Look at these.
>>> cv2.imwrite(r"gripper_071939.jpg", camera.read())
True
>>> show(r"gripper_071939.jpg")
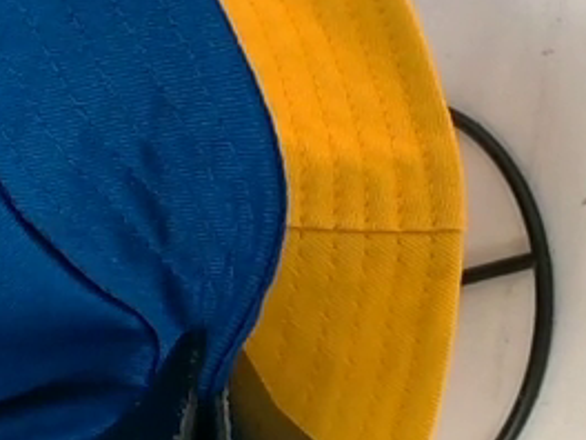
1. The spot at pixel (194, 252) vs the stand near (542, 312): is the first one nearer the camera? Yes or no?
Yes
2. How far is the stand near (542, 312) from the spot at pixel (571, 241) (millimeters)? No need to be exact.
Around 22 mm
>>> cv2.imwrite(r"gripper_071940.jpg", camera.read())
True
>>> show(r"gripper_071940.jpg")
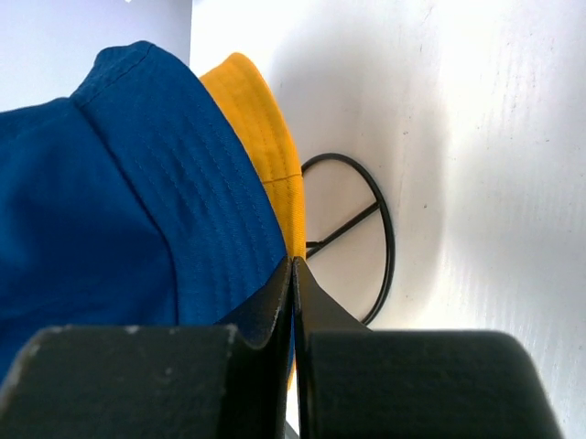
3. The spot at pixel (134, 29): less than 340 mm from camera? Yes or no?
No
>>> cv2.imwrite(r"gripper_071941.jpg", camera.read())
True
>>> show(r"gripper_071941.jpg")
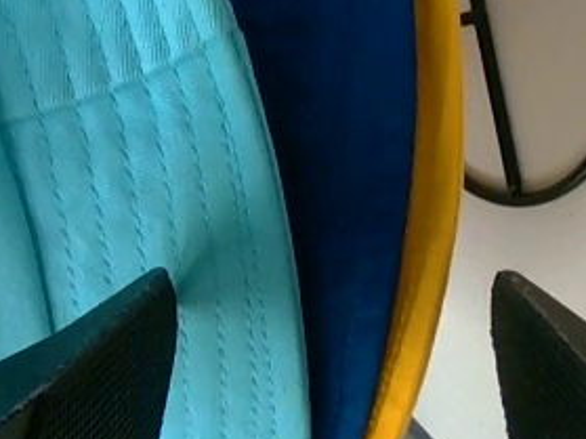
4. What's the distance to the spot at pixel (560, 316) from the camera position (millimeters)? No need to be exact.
Around 118 mm
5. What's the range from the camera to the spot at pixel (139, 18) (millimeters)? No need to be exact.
Around 147 mm
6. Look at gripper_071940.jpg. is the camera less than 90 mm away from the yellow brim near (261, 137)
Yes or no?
No
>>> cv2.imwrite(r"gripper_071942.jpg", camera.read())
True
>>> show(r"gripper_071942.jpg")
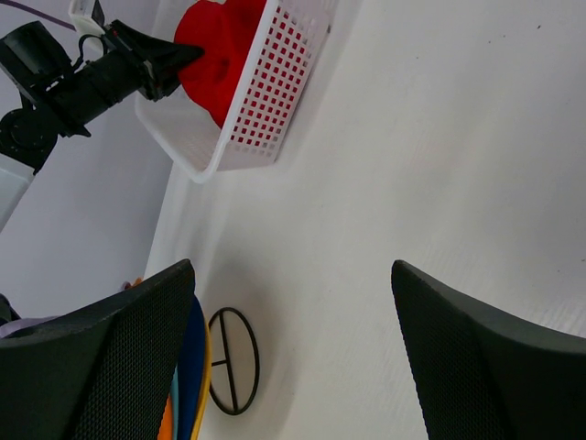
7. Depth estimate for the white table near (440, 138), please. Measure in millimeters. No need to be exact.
Around 305 mm
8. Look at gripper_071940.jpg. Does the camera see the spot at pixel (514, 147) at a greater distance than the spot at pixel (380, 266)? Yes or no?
No
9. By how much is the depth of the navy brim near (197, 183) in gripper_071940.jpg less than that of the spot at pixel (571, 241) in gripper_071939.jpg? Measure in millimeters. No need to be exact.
95 mm
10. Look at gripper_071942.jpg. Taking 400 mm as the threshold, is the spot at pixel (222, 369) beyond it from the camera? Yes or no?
Yes
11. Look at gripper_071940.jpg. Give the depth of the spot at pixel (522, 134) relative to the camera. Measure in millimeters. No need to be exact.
Around 168 mm
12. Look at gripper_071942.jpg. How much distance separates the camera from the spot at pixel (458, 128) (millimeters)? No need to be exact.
Around 293 mm
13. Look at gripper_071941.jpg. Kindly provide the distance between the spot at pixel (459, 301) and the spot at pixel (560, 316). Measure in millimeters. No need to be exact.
Around 249 mm
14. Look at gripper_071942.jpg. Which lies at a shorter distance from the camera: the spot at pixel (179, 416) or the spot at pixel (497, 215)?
The spot at pixel (497, 215)
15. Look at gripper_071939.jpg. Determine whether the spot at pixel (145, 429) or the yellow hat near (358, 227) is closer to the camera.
The spot at pixel (145, 429)
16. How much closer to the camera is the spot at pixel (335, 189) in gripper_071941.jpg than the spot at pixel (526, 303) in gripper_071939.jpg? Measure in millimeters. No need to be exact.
112 mm
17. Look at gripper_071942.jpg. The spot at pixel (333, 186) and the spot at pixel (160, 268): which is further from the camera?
The spot at pixel (160, 268)
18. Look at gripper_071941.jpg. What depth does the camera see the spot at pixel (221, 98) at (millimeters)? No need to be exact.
Around 146 mm
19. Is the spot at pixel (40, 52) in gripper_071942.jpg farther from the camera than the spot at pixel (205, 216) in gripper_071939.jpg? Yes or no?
Yes
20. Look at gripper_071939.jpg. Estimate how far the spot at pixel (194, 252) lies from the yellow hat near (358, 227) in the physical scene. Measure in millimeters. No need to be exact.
Around 42 mm
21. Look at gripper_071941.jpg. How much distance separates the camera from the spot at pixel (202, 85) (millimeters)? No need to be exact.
Around 147 mm
